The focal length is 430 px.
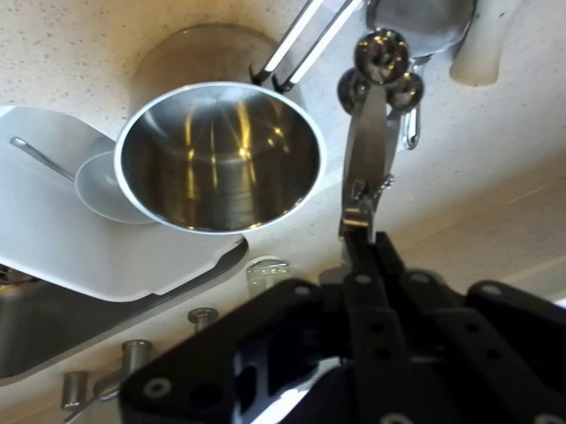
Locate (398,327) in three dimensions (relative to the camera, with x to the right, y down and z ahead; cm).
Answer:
(2.6, 2.6, 9.7)

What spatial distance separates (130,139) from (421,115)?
0.313 m

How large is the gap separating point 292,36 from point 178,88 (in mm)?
84

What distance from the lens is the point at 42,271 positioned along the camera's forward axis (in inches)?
25.69

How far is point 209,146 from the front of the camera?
452mm

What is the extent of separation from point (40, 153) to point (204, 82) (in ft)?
1.665

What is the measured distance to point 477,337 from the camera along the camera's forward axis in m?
0.093

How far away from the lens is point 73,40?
0.360 metres

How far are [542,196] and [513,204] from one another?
0.131 feet

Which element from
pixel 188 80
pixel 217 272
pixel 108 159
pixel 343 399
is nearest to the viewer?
pixel 343 399

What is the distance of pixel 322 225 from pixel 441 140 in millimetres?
200

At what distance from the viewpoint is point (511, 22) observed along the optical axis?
0.411m

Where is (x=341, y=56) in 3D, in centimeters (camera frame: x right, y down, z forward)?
(5.6, -14.9, 41.4)

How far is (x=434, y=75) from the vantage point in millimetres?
447

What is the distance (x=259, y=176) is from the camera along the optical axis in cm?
44.7

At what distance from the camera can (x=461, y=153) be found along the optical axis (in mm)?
546

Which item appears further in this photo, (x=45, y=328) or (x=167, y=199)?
(x=45, y=328)

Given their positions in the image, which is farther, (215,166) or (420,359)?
(215,166)

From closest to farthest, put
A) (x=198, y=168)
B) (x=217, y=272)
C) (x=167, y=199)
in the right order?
(x=167, y=199)
(x=198, y=168)
(x=217, y=272)

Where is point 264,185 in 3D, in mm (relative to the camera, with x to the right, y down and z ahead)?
(-19, -27, 441)

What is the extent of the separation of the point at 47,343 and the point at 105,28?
73.7 centimetres

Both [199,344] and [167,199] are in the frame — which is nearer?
[199,344]

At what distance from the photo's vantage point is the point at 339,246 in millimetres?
676
